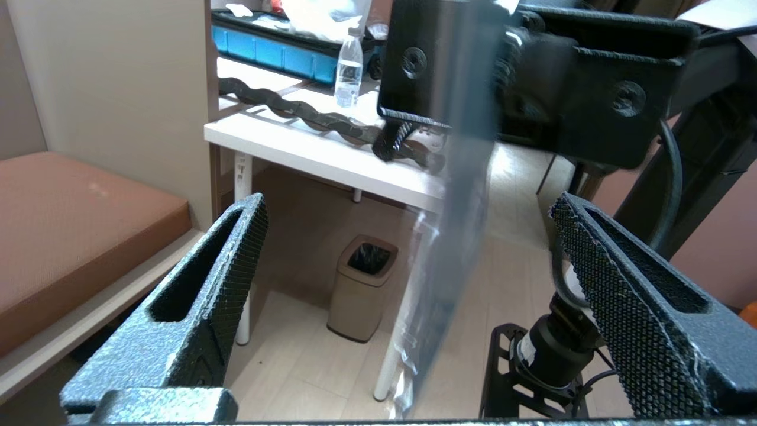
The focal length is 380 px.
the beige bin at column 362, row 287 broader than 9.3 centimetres Yes
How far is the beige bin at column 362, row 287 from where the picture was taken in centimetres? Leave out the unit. 117.3
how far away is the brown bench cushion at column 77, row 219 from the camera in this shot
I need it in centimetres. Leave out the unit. 77.1
